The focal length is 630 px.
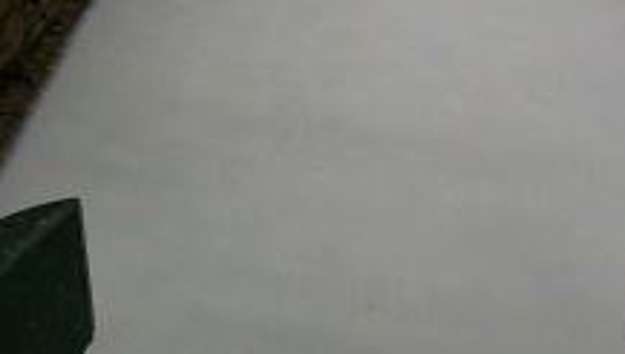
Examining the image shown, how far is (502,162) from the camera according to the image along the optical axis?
17.9 centimetres

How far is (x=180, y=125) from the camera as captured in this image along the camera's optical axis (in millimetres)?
181

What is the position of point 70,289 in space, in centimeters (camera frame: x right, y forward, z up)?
(-3.3, 8.6, -1.6)

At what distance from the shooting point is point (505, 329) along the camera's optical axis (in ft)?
0.482

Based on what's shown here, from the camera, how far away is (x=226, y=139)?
17.9 cm

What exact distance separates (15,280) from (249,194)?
0.319 ft

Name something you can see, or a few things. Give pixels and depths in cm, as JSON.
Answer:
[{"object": "white table cover", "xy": [378, 128], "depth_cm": 18.5}]

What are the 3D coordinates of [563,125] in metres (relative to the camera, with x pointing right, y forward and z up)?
(0.076, 0.189, 0.016)

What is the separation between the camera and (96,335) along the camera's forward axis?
0.141 meters

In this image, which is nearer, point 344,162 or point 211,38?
point 344,162

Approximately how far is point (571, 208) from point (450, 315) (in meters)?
0.050

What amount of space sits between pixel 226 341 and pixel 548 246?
85 mm

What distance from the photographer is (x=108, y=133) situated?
0.583 feet

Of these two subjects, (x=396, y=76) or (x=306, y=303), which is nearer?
(x=306, y=303)

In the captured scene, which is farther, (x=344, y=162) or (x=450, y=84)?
(x=450, y=84)

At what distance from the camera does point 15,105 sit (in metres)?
0.169

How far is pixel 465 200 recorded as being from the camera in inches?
6.69

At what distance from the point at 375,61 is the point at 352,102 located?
0.066ft
